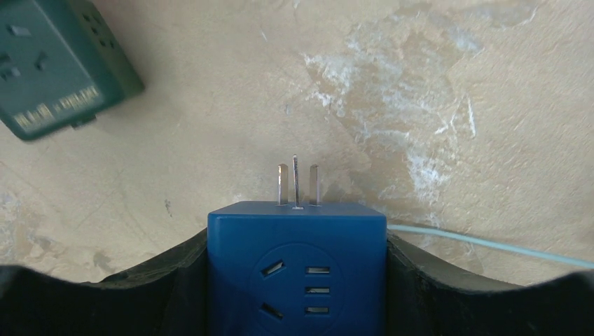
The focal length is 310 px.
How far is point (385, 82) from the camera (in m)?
0.167
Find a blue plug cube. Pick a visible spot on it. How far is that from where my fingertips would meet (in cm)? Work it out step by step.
Where the fingertips would meet: pixel (298, 226), depth ~ 14.8 cm
Blue plug cube: pixel (296, 269), depth ~ 9.7 cm
Ahead = object depth - fingertip depth = 9.7 - 14.8 = -5.1 cm
Right of the fingertips ~ 0.0 cm
Down from the fingertips ~ 0.5 cm
Distance = sqrt(ahead**2 + right**2 + down**2) = sqrt((-5.1)**2 + 0.0**2 + 0.5**2) = 5.1 cm
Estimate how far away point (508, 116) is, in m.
0.156
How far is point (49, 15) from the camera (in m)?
0.134
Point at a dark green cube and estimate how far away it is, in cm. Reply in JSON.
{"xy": [59, 63], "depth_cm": 14.2}
